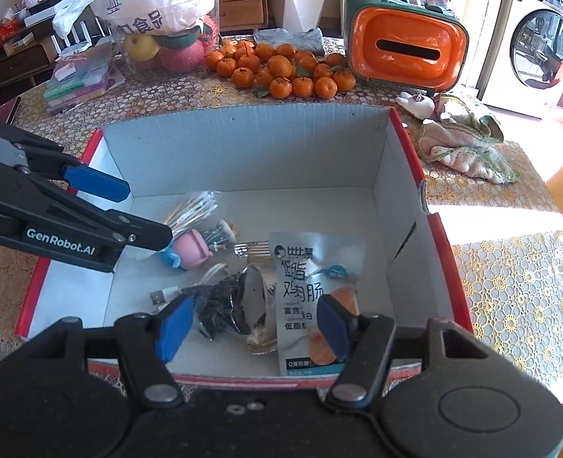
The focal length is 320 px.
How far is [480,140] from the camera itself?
13.24 inches

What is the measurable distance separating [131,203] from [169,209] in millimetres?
50

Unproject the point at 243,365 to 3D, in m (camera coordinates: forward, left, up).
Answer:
(0.236, 0.029, -0.108)

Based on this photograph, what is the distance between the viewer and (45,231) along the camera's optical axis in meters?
0.108

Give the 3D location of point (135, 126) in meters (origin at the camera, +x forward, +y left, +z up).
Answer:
(0.261, 0.133, 0.095)

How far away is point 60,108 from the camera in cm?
47.1

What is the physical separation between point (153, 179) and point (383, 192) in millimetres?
237

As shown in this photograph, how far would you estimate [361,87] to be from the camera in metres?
0.465

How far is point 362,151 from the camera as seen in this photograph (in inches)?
11.67

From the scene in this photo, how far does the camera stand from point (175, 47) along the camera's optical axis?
0.448 meters

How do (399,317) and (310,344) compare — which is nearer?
(310,344)

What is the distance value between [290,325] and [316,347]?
2.5 centimetres

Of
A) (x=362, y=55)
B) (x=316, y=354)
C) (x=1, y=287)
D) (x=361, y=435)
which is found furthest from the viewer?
(x=362, y=55)

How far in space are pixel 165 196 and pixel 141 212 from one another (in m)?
0.033

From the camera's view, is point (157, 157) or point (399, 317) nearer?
point (399, 317)

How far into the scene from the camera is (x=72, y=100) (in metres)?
0.473

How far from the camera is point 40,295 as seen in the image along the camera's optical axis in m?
0.169

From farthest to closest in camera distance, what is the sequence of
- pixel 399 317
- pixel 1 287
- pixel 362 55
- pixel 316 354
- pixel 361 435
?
pixel 362 55 → pixel 1 287 → pixel 399 317 → pixel 316 354 → pixel 361 435

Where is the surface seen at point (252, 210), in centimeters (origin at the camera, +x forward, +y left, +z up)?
(32.7, 2.9, 1.9)

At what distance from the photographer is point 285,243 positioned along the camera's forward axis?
0.224m

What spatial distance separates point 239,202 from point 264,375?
177mm

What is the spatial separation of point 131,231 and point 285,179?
190mm

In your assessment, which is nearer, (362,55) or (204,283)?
(204,283)
